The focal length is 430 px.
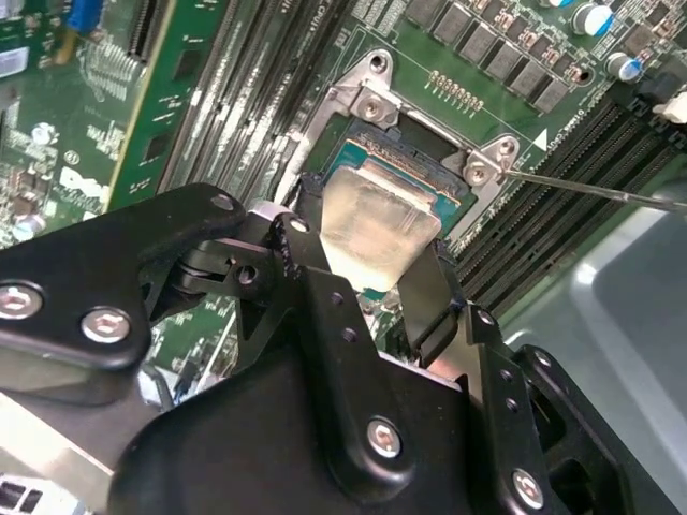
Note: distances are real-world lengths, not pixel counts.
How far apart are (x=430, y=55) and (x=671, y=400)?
13.4 centimetres

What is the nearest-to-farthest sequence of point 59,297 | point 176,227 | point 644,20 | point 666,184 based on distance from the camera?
point 59,297
point 176,227
point 644,20
point 666,184

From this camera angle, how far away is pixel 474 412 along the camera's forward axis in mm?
83

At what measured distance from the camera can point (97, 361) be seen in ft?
0.185

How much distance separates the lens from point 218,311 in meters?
0.206

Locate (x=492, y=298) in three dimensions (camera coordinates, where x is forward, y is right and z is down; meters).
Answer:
(0.195, 0.069, 0.020)

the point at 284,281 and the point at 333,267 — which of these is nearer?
the point at 284,281

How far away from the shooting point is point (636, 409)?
0.139m

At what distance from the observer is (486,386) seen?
0.087m

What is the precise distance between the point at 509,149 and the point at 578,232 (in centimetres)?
5.0

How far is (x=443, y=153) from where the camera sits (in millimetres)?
155

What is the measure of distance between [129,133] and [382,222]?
82mm

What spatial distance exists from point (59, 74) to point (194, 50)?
56 millimetres

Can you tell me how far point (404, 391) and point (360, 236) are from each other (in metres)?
0.074

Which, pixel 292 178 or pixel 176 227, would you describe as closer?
pixel 176 227

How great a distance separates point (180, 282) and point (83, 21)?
93 millimetres

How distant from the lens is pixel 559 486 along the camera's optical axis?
3.55 inches

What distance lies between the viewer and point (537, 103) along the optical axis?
141 millimetres

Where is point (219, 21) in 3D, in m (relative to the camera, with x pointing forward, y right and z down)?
(0.129, -0.037, -0.072)

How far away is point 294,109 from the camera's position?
5.83 inches

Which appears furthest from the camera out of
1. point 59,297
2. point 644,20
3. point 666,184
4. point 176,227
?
point 666,184

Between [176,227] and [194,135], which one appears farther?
[194,135]

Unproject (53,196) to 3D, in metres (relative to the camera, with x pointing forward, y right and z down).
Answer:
(0.171, -0.117, -0.024)
